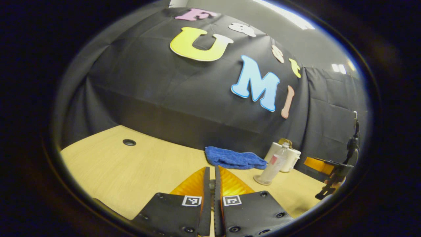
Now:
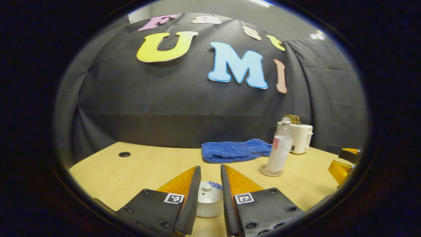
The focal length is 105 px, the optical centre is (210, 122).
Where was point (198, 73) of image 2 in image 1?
[223, 82]
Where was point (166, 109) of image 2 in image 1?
[184, 107]
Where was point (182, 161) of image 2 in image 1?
[189, 161]
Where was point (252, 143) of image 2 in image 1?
[247, 155]
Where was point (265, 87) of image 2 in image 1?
[273, 110]
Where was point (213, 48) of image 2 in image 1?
[242, 62]
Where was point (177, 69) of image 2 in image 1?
[205, 72]
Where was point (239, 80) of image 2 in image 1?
[254, 99]
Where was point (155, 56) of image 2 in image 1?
[188, 51]
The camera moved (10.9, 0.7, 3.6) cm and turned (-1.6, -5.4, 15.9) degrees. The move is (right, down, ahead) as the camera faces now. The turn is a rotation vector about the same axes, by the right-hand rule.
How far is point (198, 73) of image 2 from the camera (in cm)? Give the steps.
Match in image 1: (223, 82)
Lens distortion: too large to triangulate
Estimated depth ≈ 48.1 cm
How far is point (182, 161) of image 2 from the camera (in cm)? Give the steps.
Match in image 1: (189, 161)
Lens distortion: too large to triangulate
Estimated depth ≈ 37.0 cm
